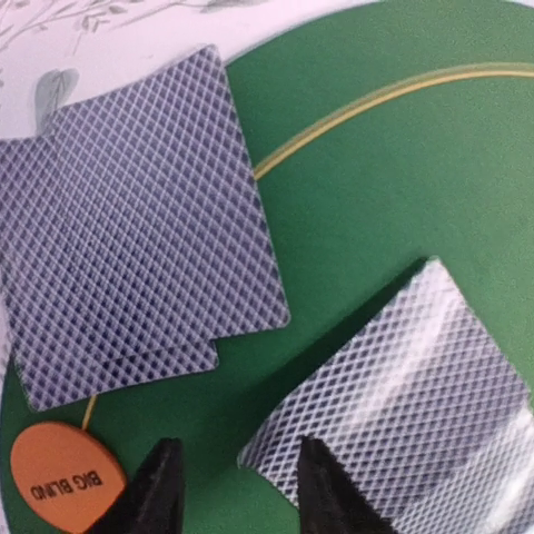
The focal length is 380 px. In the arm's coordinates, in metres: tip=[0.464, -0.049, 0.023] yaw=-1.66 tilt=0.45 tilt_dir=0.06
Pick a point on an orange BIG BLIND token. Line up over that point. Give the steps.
Orange BIG BLIND token: at (66, 482)
Spot straight below the gripper: (244, 428)
Offset right in the picture ≈ -0.064 m
Offset up in the picture ≈ -0.027 m
Picture right, in the arm's axes = (cos(yaw), sin(yaw)) = (cos(-1.66), sin(-1.66)) = (-0.089, -0.996)
Picture up, in the arm's axes = (-sin(yaw), cos(yaw)) = (0.996, -0.089)
Move = offset right × picture right + offset up × picture up = -0.064 × (-0.089, -0.996) + (-0.027) × (0.996, -0.089) = (-0.021, 0.066) m
New position = tip + move = (0.464, -0.049) + (-0.021, 0.066) = (0.443, 0.017) m
Length of the move = √((-0.021)² + 0.066²) = 0.069 m
Lined up before moving (within 0.02 m)? 0.069 ≥ 0.02, so no
